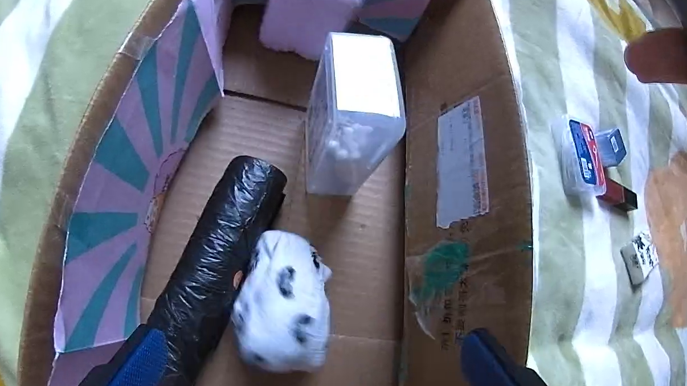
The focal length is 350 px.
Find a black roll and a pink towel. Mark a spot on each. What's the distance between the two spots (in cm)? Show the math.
Black roll: at (193, 308), depth ≈ 15.6 cm
Pink towel: at (313, 0), depth ≈ 17.0 cm
Difference across the image ≈ 17.8 cm
Depth difference = 17.0 - 15.6 = 1.4 cm
Distance = √(difference across the image² + depth difference²) = √(17.8² + 1.4²) = 17.9 cm
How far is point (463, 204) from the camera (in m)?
0.157
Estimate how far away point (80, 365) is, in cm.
9.8
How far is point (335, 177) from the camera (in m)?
0.183
